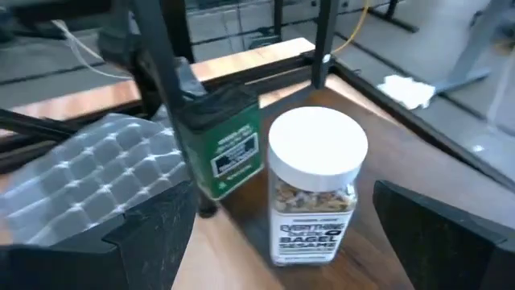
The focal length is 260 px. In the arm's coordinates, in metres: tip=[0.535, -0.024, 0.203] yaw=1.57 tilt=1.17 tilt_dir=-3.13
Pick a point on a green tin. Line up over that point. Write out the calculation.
Green tin: at (229, 145)
Where the gripper would land: (284, 231)
Gap right in the image ≈ -0.036 m
Gap up in the image ≈ 0.074 m
Image right, in the arm's axes = (cos(yaw), sin(yaw)) = (cos(1.57), sin(1.57)) = (0.001, 1.000)
Image up, in the arm's axes = (-sin(yaw), cos(yaw)) = (-1.000, 0.001)
Move = gap right × image right + gap up × image up = -0.036 × (0.001, 1.000) + 0.074 × (-1.000, 0.001) = (-0.074, -0.036) m
New position = tip + move = (0.535, -0.024) + (-0.074, -0.036) = (0.461, -0.060) m
Distance to move = √((-0.074)² + (-0.036)²) = 0.082 m
Lined up already (within 0.02 m)? 0.082 ≥ 0.02, so no
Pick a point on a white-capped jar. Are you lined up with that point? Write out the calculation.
White-capped jar: at (316, 185)
Where the gripper would land: (284, 231)
Gap right in the image ≈ 0.013 m
Gap up in the image ≈ 0.002 m
Image right, in the arm's axes = (cos(yaw), sin(yaw)) = (cos(1.57), sin(1.57)) = (0.001, 1.000)
Image up, in the arm's axes = (-sin(yaw), cos(yaw)) = (-1.000, 0.001)
Move = gap right × image right + gap up × image up = 0.013 × (0.001, 1.000) + 0.002 × (-1.000, 0.001) = (-0.002, 0.013) m
New position = tip + move = (0.535, -0.024) + (-0.002, 0.013) = (0.533, -0.011) m
Distance to move = √((-0.002)² + 0.013²) = 0.013 m
Lined up (within 0.02 m)? 0.013 < 0.02, so yes
